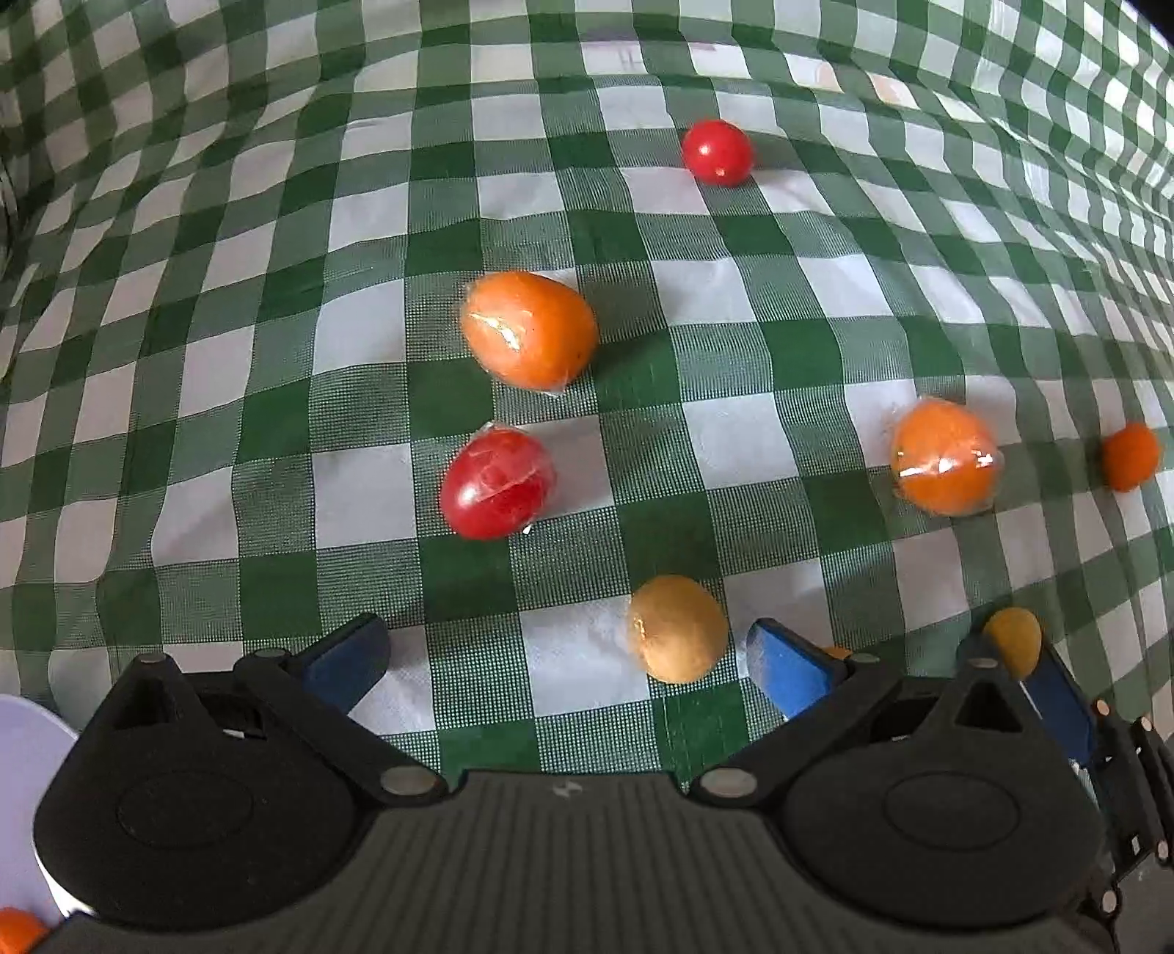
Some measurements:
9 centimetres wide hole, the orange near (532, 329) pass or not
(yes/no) Yes
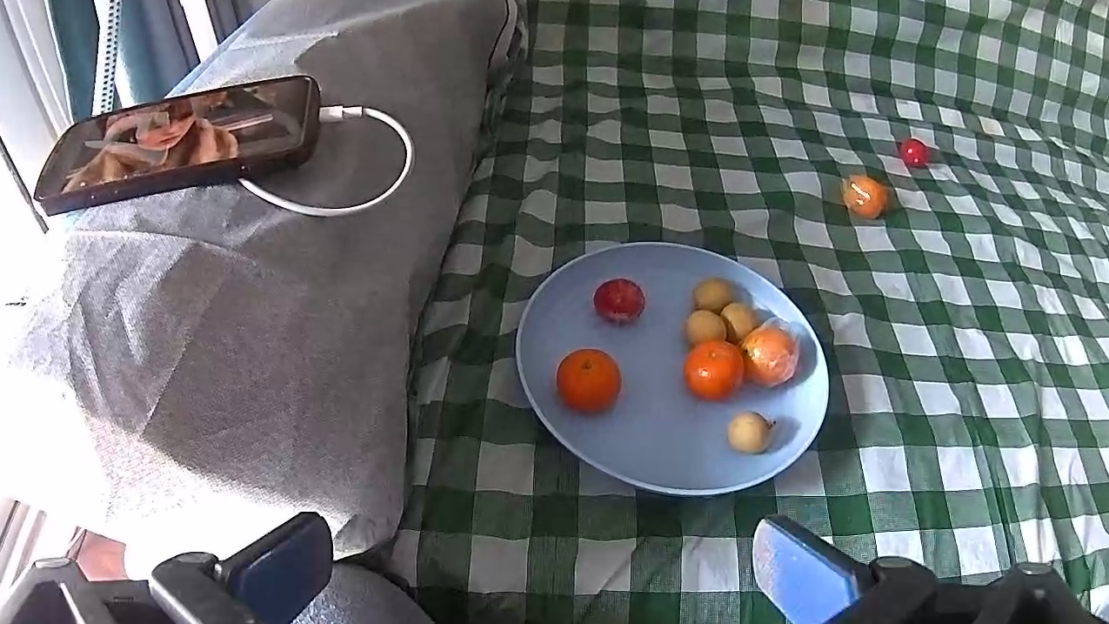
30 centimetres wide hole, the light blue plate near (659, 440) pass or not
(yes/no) Yes
